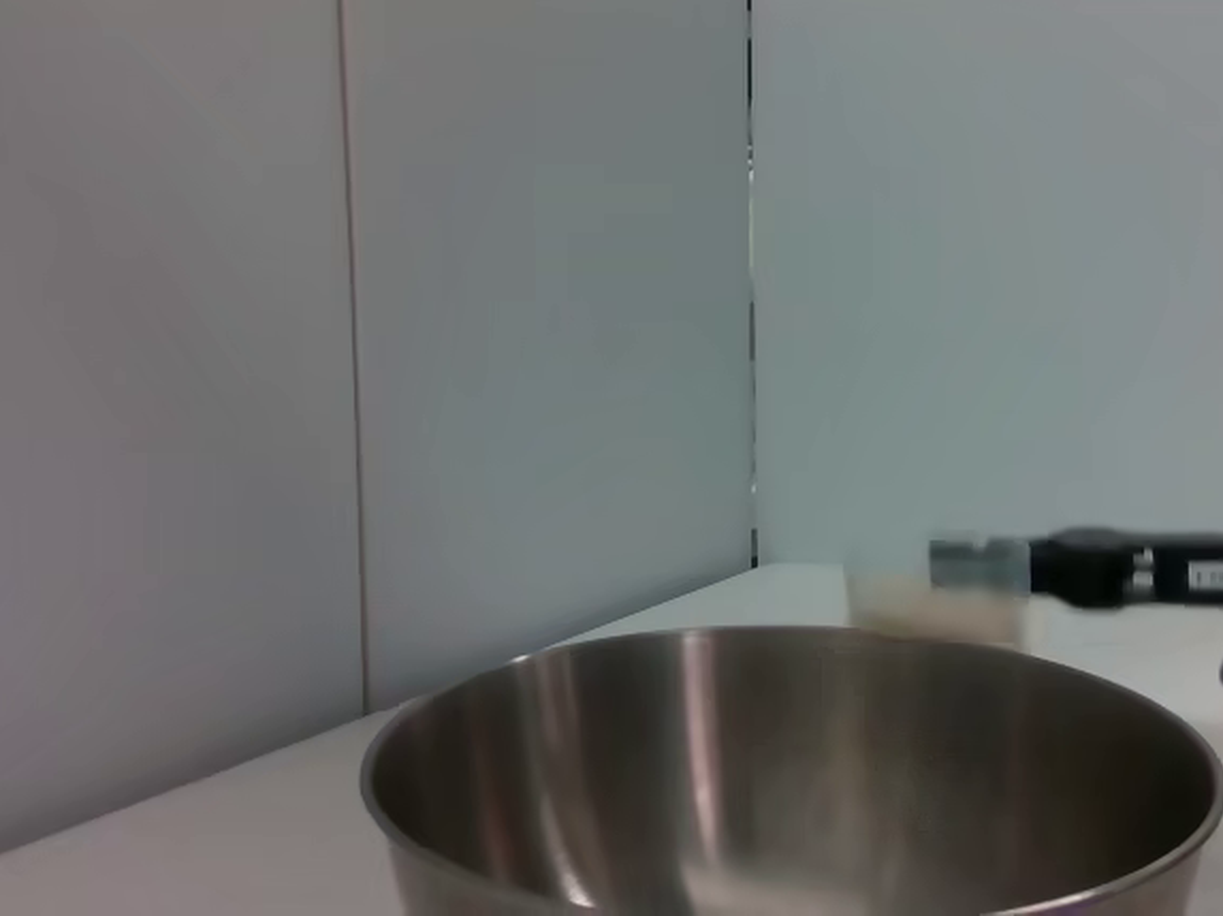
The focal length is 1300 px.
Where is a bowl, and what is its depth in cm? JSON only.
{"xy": [839, 771], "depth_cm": 43.2}
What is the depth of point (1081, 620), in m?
0.801
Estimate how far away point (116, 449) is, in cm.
54.4
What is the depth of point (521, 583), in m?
0.761
